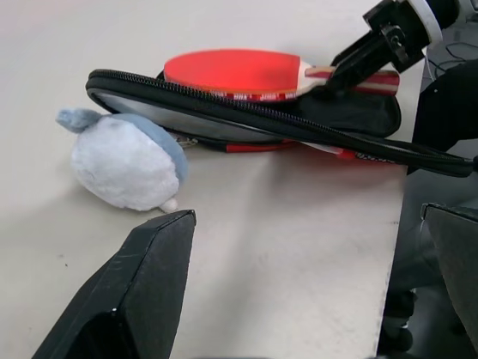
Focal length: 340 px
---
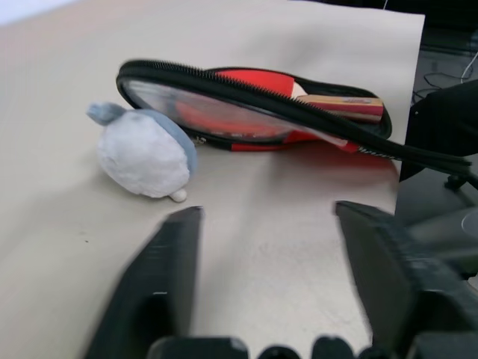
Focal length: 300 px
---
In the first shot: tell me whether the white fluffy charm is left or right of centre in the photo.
left
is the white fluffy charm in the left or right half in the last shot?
left
